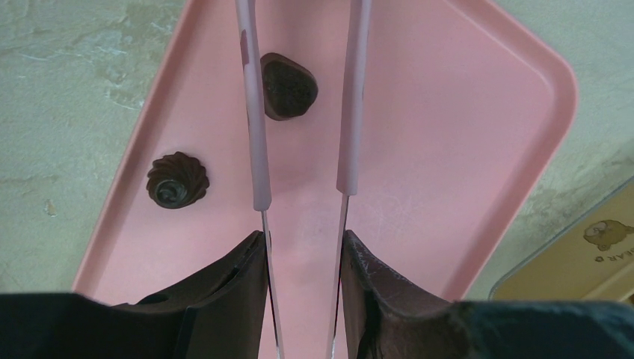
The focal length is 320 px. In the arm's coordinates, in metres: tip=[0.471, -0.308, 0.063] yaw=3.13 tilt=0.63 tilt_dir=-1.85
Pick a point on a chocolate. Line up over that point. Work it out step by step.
Chocolate: pixel (177, 186)
Going straight down, the gripper lands at: (294, 209)
Gap right in the image ≈ -0.058 m
Gap up in the image ≈ 0.020 m
Image right, in the arm's axes = (cos(yaw), sin(yaw)) = (cos(3.13), sin(3.13)) = (-1.000, 0.012)
Image up, in the arm's axes = (-sin(yaw), cos(yaw)) = (-0.012, -1.000)
Move = gap right · image right + gap up · image up = -0.058 · (-1.000, 0.012) + 0.020 · (-0.012, -1.000) = (0.058, -0.021) m
New position = tip + move = (0.471, -0.308) + (0.058, -0.021) = (0.529, -0.329) m
Length of the move = √(0.058² + (-0.021)²) = 0.062 m
Lined up before the move (within 0.02 m)? 0.062 ≥ 0.02, so no
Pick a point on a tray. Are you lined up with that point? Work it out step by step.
Tray: pixel (472, 87)
Going straight down, the gripper lands at: (294, 209)
Gap right in the image ≈ 0.105 m
Gap up in the image ≈ 0.070 m
Image right, in the arm's axes = (cos(yaw), sin(yaw)) = (cos(3.13), sin(3.13)) = (-1.000, 0.012)
Image up, in the arm's axes = (-sin(yaw), cos(yaw)) = (-0.012, -1.000)
Move = gap right · image right + gap up · image up = 0.105 · (-1.000, 0.012) + 0.070 · (-0.012, -1.000) = (-0.106, -0.069) m
New position = tip + move = (0.471, -0.308) + (-0.106, -0.069) = (0.365, -0.377) m
Length of the move = √((-0.106)² + (-0.069)²) = 0.126 m
Lined up (within 0.02 m)? 0.126 ≥ 0.02, so no
